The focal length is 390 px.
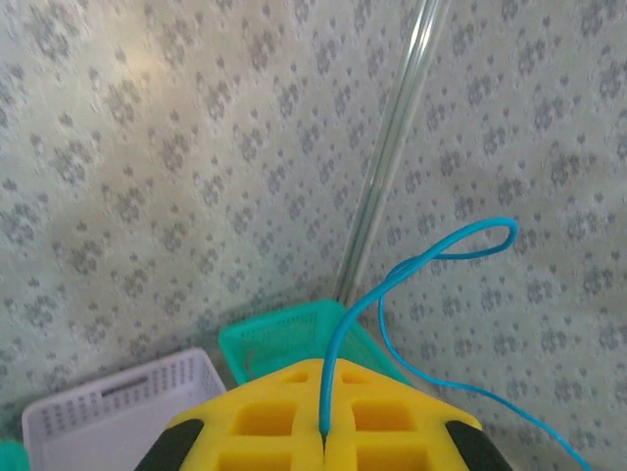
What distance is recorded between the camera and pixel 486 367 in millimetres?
739

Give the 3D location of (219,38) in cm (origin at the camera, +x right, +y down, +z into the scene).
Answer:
(-11.7, -23.5, 45.6)

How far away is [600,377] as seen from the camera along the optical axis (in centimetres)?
59.5

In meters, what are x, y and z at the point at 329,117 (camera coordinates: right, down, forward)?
(0.019, -0.198, 0.643)

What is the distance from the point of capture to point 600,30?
0.503 meters

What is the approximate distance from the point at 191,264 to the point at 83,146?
0.245m

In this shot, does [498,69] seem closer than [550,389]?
Yes

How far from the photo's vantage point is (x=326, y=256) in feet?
2.831

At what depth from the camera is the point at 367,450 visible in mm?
58

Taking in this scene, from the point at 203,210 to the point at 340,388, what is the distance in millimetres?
527

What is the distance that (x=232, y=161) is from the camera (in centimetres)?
55.9

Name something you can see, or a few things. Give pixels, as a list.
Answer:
- thin blue cable (325, 383)

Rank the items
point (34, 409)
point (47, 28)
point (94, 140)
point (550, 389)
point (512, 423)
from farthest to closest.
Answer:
point (512, 423), point (550, 389), point (34, 409), point (94, 140), point (47, 28)

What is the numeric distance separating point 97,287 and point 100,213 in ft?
0.370

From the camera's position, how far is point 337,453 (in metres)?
0.055

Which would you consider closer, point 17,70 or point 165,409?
point 17,70

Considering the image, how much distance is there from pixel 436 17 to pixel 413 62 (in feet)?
0.253

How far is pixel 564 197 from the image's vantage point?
576 mm
